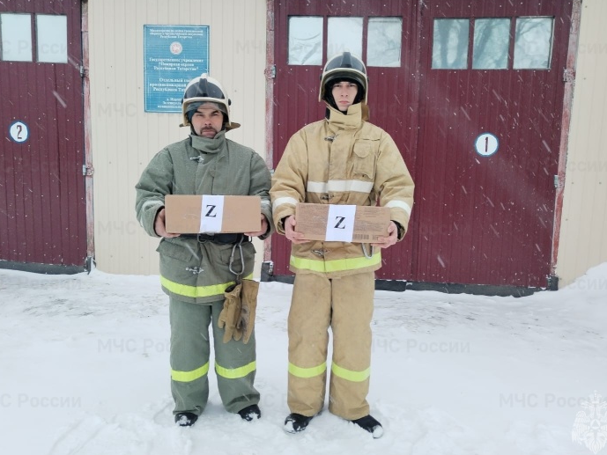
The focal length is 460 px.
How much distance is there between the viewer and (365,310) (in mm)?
2548

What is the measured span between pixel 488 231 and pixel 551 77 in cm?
170

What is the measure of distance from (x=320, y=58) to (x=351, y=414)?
3.68 m

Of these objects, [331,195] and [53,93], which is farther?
[53,93]

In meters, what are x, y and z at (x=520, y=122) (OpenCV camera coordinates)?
(2.27, -1.10, 4.79)

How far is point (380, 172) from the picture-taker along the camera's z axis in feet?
8.29

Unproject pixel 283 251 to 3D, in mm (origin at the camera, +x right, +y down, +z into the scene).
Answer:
(-227, 268, 5222)

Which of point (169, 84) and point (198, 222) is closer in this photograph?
point (198, 222)

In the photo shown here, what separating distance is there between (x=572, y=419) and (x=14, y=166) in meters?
5.96

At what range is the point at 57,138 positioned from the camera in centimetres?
535

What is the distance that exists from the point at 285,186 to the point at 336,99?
0.54 meters

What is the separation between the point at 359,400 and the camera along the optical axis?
8.54ft

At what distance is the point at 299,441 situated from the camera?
248cm

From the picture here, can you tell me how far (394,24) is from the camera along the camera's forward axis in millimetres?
4827

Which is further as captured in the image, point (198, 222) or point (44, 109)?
point (44, 109)

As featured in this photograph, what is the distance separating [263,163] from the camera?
2747 mm

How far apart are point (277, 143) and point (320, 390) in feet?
10.1

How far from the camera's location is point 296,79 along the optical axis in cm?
496

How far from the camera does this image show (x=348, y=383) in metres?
2.59

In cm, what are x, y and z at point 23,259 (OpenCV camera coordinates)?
(-336, 38, 561)

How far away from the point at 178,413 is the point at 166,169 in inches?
53.8
